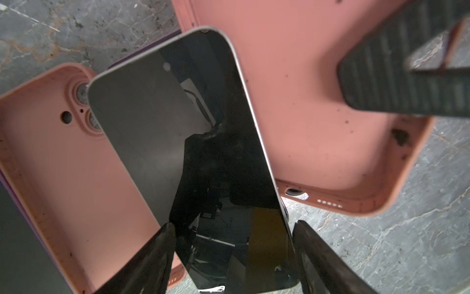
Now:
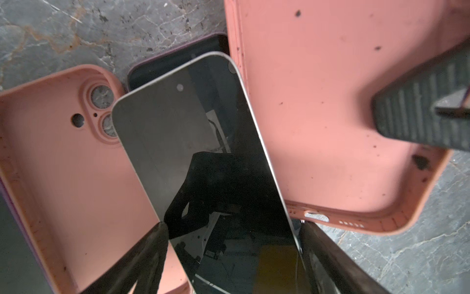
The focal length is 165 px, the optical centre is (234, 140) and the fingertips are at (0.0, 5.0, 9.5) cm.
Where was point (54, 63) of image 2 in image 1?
[39, 72]
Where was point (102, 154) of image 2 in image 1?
[92, 147]
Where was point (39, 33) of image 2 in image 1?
[22, 45]
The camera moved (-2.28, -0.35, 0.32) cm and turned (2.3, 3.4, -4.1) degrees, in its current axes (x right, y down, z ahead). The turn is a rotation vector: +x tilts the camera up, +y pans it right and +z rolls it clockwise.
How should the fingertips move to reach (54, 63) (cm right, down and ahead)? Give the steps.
Same point in image 1: (39, 72)
Lens distortion: small
With the camera's turn undone = (39, 72) rotated by (-2.3, -3.4, 4.1) degrees = (23, 60)
Disparity in x = 23 − 54 = -31 px
Pixels from centre = 23 − 234 = -211 px
Depth = (focal length × move right − pixels from centre × move ahead) / disparity = (165 × (-2.28) − (-211) × 0.32) / (-31) = (-376.2 − (-67.52)) / (-31) = -308.68 / (-31) = 10.0 cm
Right of the camera ≈ -11.0 cm
Down from the camera ≈ -4.3 cm
From the fingertips = (right, down, depth) − fingertips = (-11.0, -4.3, 10.0) − (0.0, 5.0, 9.5) = (-11.0, -9.3, 0.5) cm
Would closing now pinch that exact spot? no
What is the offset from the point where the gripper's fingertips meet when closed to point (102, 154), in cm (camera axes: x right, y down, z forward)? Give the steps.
Same point in image 1: (92, 147)
Lens distortion: small
With the camera's turn undone = (92, 147) rotated by (-2.3, -3.4, 4.1) degrees = (73, 143)
Disparity in x = 73 − 102 = -29 px
Pixels from centre = 73 − 234 = -161 px
Depth = (focal length × move right − pixels from centre × move ahead) / disparity = (165 × (-2.28) − (-161) × 0.32) / (-29) = (-376.2 − (-51.52)) / (-29) = -324.68 / (-29) = 11.2 cm
Right of the camera = (x − centre x) × depth / focal length = (102 − 234) × 11.2 / 165 = -9.0 cm
Down from the camera = (y − centre y) × depth / focal length = (154 − 140) × 11.2 / 165 = 1.0 cm
From the fingertips = (right, down, depth) − fingertips = (-9.0, 1.0, 11.2) − (0.0, 5.0, 9.5) = (-9.0, -4.0, 1.7) cm
Would closing now pinch that exact spot? no
